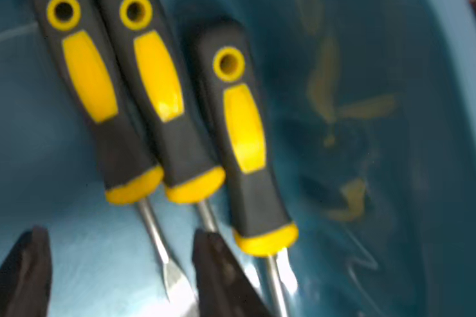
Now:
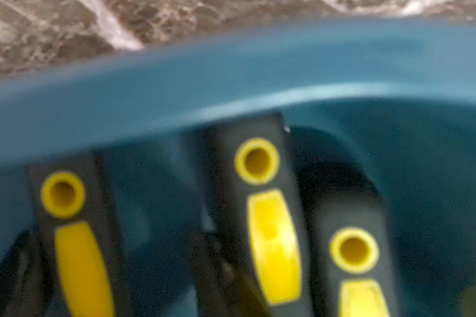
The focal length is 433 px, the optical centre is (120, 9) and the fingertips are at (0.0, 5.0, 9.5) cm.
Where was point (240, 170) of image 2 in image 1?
[124, 21]
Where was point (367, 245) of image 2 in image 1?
[237, 59]
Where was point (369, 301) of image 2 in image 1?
[243, 101]
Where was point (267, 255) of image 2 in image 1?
[153, 80]
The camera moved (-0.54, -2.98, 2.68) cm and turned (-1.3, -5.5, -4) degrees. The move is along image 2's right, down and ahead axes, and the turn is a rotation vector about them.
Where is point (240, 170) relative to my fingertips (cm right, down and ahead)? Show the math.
Same point in image 1: (124, 21)
Lens distortion: small
Without the rotation = (124, 21) rotated by (1.3, 5.5, 4) degrees = (165, 13)
Parallax in y = 13 - 170 = -157 px
Pixels from centre = 13 - 9 = 4 px
Depth = (focal length · move down - pixels from centre · move ahead) / parallax = (433 · (-2.98) - 4 · 2.68) / (-157) = (-1290.34 - 10.72) / (-157) = -1301.06 / (-157) = 8.3 cm
Right of the camera ≈ 2.3 cm
Down from the camera ≈ 2.9 cm
From the fingertips = (right, down, depth) - fingertips = (2.3, 2.9, 8.3) - (0.0, 5.0, 9.5) = (2.3, -2.1, -1.2) cm
Between the fingers? no
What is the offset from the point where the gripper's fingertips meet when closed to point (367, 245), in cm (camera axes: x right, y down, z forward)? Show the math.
Same point in image 1: (237, 59)
Lens distortion: small
Without the rotation = (237, 59) rotated by (1.3, 5.5, 4) degrees = (279, 60)
Parallax in y = 60 - 245 = -185 px
Pixels from centre = 60 - 9 = 51 px
Depth = (focal length · move down - pixels from centre · move ahead) / parallax = (433 · (-2.98) - 51 · 2.68) / (-185) = (-1290.34 - 136.68) / (-185) = -1427.02 / (-185) = 7.7 cm
Right of the camera ≈ 4.4 cm
Down from the camera ≈ 4.0 cm
From the fingertips = (right, down, depth) - fingertips = (4.4, 4.0, 7.7) - (0.0, 5.0, 9.5) = (4.4, -1.0, -1.8) cm
Between the fingers? maybe
